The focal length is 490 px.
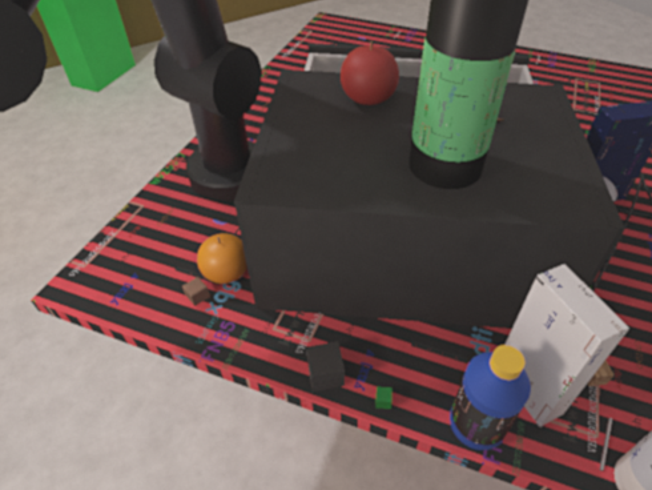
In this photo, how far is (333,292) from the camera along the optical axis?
0.64m

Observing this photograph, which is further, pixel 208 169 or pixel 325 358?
pixel 208 169

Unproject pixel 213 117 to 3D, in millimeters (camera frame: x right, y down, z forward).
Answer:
(-170, -193, 748)

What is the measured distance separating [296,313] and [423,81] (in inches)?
13.82

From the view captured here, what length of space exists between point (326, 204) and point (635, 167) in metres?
0.56

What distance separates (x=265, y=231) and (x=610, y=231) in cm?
37.5

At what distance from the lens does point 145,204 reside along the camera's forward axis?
2.737 feet

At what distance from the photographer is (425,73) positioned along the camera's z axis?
0.48 metres

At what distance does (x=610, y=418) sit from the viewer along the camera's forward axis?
0.57m

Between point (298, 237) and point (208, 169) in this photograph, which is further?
point (208, 169)

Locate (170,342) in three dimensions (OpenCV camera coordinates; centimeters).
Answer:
(-20.1, 12.7, 65.4)

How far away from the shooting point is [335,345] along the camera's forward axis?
1.972ft

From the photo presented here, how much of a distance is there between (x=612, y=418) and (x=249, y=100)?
2.125 ft

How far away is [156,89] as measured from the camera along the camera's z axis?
229.6cm

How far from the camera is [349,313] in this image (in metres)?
0.67

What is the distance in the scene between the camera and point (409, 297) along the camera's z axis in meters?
0.63
